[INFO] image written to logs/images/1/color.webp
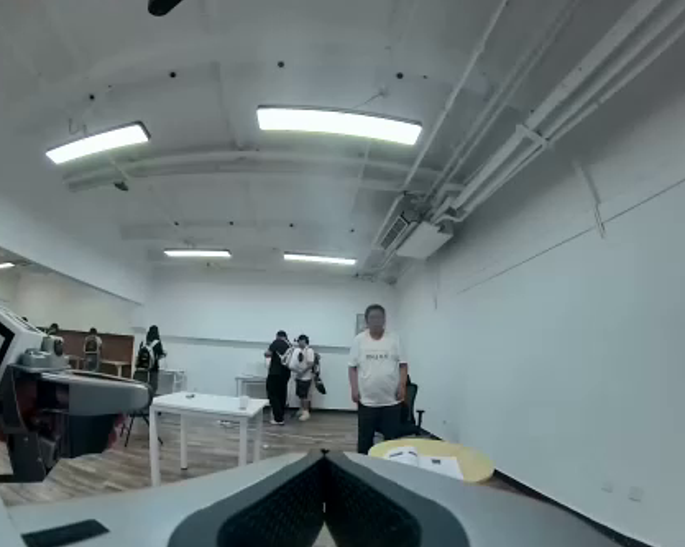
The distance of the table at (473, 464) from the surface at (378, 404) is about 4.6 ft.
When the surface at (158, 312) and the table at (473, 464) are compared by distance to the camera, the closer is the table at (473, 464).
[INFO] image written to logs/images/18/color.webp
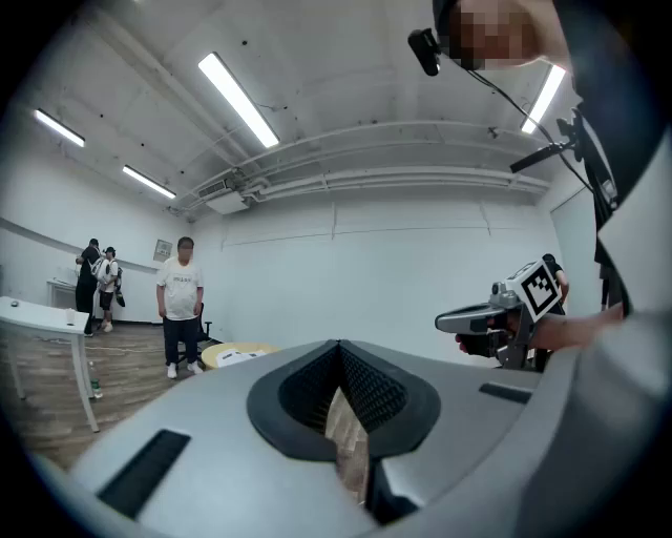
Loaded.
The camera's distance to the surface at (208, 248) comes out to 10.7 ft.
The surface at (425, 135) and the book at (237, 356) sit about 11.6 ft from each other.
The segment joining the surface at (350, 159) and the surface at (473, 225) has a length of 7.7 ft.
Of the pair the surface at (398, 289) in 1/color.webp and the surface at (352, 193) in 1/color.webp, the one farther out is the surface at (398, 289) in 1/color.webp.
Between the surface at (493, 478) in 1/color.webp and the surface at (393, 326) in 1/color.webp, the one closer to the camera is the surface at (493, 478) in 1/color.webp.
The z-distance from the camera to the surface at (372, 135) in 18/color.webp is 6.9 ft.
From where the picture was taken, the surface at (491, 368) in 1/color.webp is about 7.7 ft away.
